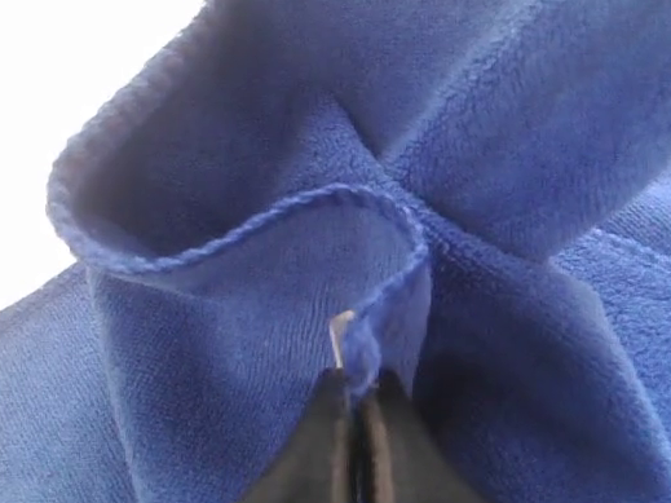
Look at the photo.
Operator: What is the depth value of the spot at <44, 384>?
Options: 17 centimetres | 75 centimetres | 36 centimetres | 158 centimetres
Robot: 17 centimetres
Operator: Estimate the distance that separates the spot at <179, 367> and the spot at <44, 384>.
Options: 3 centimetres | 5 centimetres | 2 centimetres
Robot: 5 centimetres
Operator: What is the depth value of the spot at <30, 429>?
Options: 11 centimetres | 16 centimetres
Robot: 16 centimetres
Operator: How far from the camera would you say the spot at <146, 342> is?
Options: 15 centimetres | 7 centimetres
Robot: 15 centimetres
